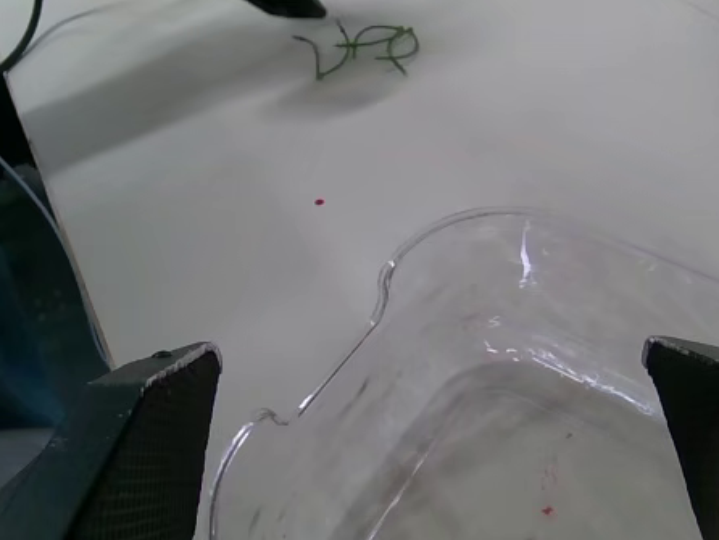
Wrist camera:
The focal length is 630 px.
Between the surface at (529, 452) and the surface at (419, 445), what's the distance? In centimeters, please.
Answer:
It comes to 4.0 centimeters.
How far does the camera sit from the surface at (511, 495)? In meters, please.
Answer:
Estimated at 0.218 meters.
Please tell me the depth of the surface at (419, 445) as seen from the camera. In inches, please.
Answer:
Looks like 9.3 inches.
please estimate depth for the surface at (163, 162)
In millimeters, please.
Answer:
About 363 millimeters from the camera.
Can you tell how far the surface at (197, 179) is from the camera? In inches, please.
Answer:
Maybe 13.8 inches.
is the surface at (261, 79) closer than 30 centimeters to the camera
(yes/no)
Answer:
no
